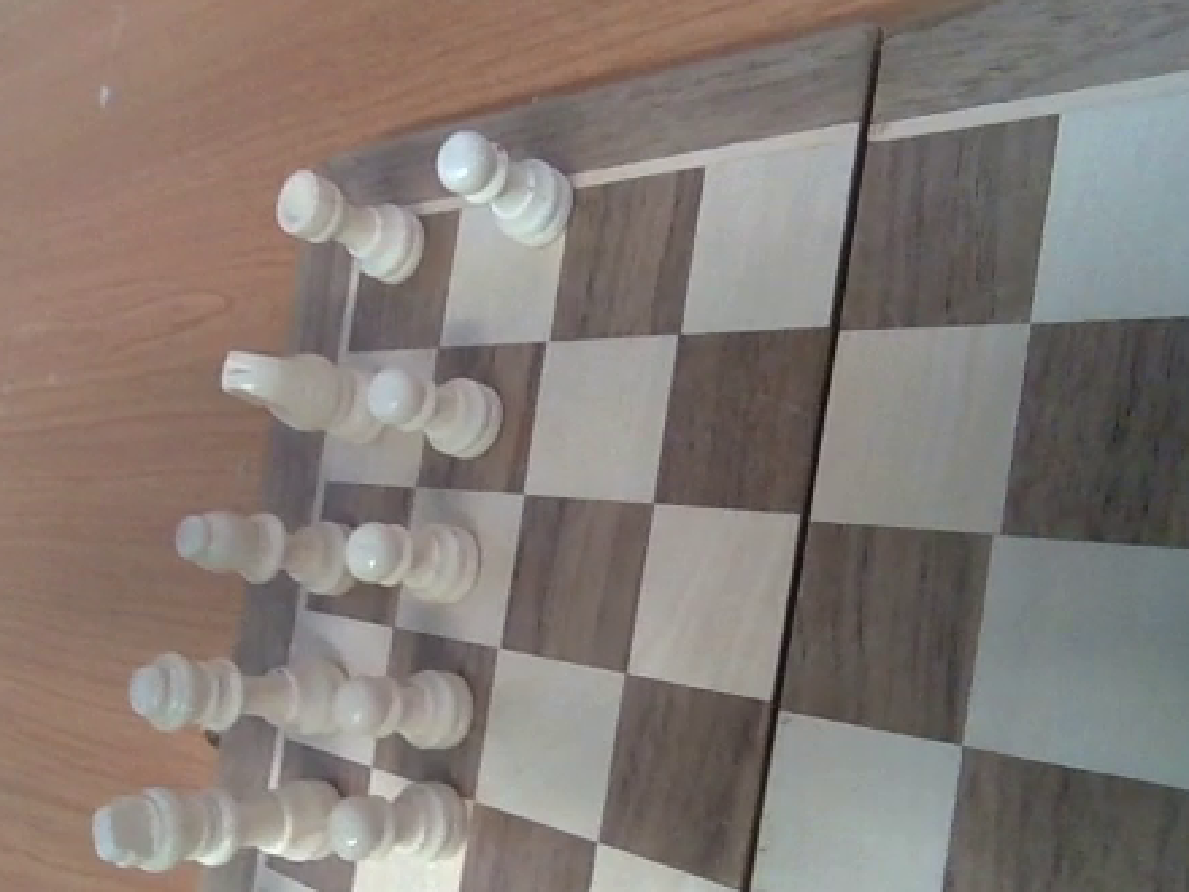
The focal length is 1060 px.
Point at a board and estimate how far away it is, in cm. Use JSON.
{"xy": [882, 636], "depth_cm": 15.9}
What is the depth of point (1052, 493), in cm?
14.6
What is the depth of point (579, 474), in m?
0.20
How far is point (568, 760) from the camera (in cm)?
19.5
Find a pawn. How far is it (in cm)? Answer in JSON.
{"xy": [528, 195], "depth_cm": 20.2}
